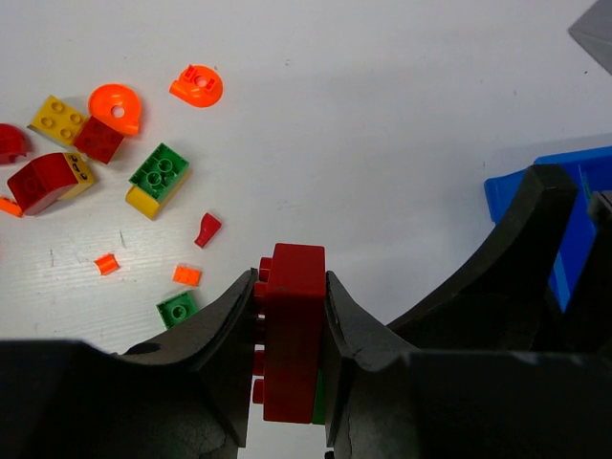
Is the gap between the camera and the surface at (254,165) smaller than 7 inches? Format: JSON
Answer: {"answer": false}
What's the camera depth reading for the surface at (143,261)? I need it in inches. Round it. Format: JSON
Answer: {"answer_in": 15}
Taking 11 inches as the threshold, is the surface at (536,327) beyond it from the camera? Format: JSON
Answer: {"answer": false}
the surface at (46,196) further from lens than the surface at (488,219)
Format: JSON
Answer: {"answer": false}
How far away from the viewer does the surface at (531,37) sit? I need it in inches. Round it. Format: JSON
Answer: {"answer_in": 21}
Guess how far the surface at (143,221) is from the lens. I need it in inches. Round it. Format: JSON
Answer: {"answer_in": 15}
